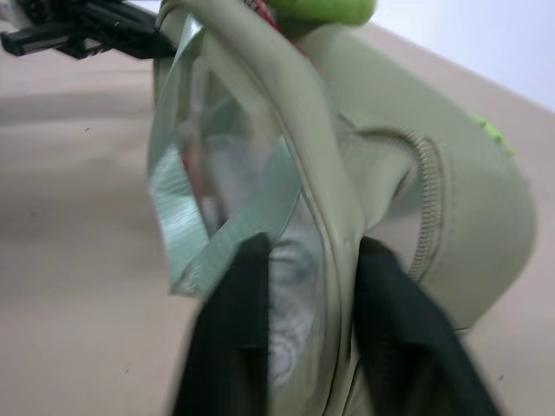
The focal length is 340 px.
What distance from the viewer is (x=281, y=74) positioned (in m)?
0.10

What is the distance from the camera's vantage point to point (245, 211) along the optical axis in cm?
11.4

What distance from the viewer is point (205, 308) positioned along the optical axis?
67mm

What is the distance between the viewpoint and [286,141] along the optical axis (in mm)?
94

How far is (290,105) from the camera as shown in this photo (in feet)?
0.31

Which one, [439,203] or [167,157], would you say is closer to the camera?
[439,203]

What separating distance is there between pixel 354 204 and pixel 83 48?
0.789ft

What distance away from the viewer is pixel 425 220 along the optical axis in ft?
0.29

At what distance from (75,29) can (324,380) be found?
254mm

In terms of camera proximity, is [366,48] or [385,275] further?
[366,48]

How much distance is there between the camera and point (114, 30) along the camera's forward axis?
21.8cm

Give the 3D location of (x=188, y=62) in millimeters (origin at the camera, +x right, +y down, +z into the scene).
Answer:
(-40, -69, 161)

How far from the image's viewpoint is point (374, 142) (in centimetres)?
10.2

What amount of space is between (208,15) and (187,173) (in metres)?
0.07

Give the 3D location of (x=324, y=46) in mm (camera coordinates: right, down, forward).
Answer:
(23, -74, 155)

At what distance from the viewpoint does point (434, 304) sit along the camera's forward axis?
0.213 ft

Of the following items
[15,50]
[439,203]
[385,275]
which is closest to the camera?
[385,275]

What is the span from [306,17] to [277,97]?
86 millimetres

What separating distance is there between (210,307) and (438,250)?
6.1cm

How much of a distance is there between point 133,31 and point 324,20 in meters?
0.13

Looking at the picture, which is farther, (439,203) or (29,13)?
(29,13)

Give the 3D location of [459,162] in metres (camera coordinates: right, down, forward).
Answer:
(0.049, -0.012, 0.090)

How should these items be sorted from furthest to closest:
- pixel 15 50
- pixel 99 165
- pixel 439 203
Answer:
pixel 99 165, pixel 15 50, pixel 439 203
